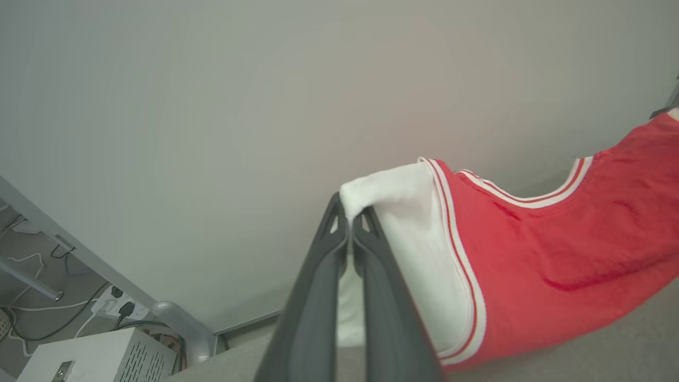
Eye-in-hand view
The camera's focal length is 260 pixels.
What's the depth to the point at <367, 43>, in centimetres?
29.5 cm
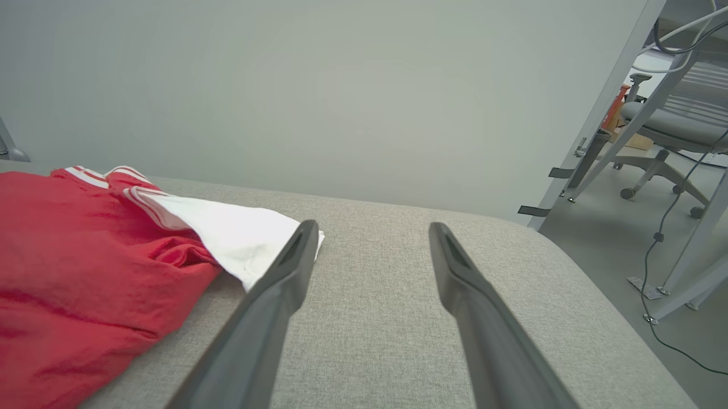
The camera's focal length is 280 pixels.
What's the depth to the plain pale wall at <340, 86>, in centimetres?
46.8 cm
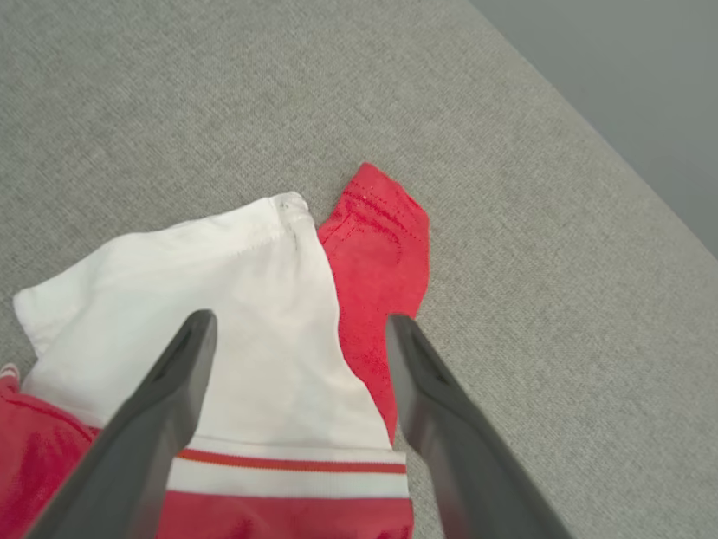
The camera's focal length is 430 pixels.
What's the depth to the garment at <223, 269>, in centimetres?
16.9 cm
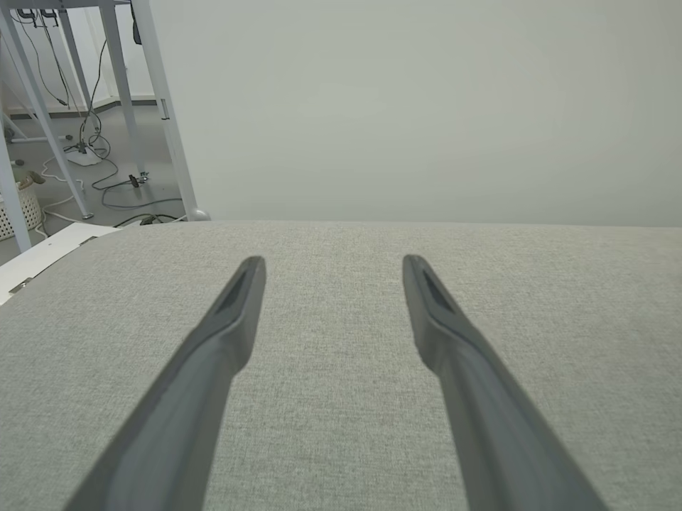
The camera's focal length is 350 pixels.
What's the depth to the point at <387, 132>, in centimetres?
55.1 cm
